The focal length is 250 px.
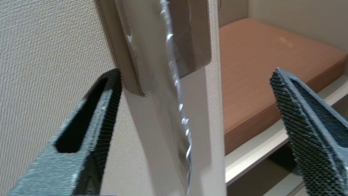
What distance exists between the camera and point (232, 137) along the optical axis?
1.957ft

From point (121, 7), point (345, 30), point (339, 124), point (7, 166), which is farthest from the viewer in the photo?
point (345, 30)

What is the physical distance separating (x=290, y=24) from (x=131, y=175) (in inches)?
33.94

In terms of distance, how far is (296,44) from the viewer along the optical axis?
2.694ft

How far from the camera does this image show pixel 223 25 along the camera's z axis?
1.011m

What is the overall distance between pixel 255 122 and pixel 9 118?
55.4cm

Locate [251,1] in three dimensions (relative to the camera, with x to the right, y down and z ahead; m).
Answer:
(0.314, -0.390, 1.001)

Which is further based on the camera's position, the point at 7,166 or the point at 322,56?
the point at 322,56

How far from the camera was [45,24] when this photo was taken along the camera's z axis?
0.148 meters

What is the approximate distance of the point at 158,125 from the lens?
0.244 meters

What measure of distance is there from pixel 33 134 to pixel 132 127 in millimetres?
79

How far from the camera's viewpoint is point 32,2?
13.9 centimetres

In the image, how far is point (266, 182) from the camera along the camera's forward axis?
93.0 cm

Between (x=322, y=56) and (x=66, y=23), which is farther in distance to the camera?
(x=322, y=56)

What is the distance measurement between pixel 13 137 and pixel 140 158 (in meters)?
0.114

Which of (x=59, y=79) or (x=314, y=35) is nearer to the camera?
(x=59, y=79)

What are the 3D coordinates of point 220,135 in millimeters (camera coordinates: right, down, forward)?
(58, 45, 315)

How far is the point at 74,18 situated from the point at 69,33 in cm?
1.0

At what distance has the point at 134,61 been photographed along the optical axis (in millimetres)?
176

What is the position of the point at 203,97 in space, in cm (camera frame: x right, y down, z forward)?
(3.0, -0.2, 26.3)

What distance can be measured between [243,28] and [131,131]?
2.773 feet

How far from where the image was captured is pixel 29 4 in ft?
0.454

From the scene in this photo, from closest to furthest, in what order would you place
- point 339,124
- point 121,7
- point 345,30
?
point 339,124 → point 121,7 → point 345,30
